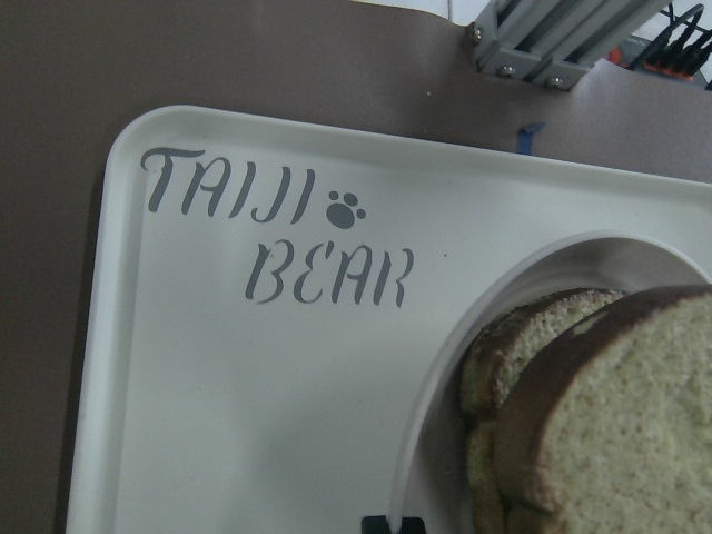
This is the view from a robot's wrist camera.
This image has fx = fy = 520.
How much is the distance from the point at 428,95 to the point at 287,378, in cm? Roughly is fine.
17
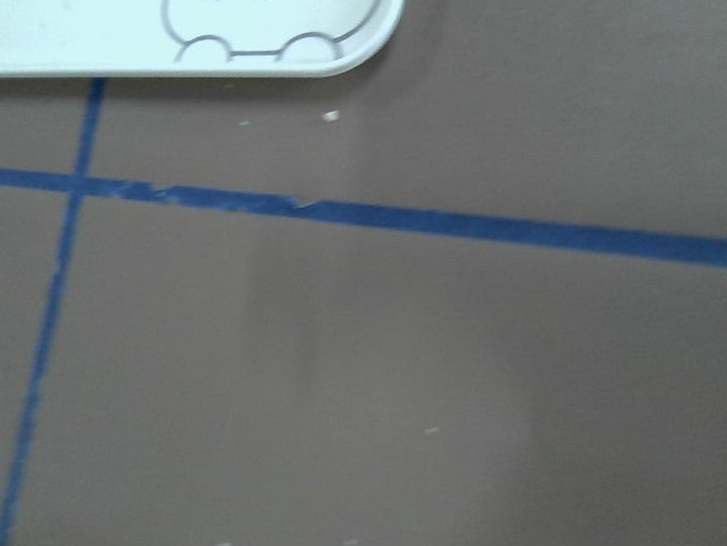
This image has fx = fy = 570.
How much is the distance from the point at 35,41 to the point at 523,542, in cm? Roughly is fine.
35
